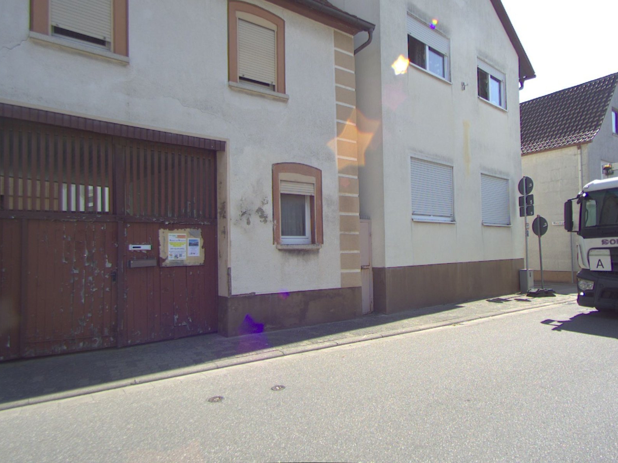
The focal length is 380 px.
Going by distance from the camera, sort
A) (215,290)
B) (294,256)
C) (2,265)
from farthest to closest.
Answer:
(294,256), (215,290), (2,265)

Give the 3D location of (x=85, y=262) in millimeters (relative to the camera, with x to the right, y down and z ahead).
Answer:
(-3300, 442, 5676)

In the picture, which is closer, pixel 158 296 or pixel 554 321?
pixel 158 296

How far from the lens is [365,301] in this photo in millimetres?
8562

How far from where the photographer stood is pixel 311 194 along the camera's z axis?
7578mm

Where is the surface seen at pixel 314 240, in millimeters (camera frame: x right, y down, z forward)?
(116, 173, 7566)

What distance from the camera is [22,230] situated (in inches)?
207

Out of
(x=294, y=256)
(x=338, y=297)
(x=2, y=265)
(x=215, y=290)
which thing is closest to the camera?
(x=2, y=265)

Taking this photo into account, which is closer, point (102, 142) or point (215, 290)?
point (102, 142)

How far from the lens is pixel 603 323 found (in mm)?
7043

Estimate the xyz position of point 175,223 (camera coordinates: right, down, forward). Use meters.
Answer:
(-2.24, -0.12, 6.41)

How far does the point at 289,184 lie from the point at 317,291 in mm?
2094

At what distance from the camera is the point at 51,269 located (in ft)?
17.8

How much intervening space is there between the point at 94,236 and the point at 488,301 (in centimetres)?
920

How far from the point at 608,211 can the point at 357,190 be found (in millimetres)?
6632

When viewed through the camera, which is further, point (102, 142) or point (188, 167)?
point (188, 167)

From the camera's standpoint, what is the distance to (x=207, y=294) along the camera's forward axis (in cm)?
664

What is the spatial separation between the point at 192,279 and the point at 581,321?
7354mm

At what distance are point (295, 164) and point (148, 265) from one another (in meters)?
3.14

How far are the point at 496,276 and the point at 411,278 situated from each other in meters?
4.57

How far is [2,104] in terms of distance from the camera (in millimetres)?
4936

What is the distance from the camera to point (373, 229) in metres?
8.63

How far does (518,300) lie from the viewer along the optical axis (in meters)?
10.1
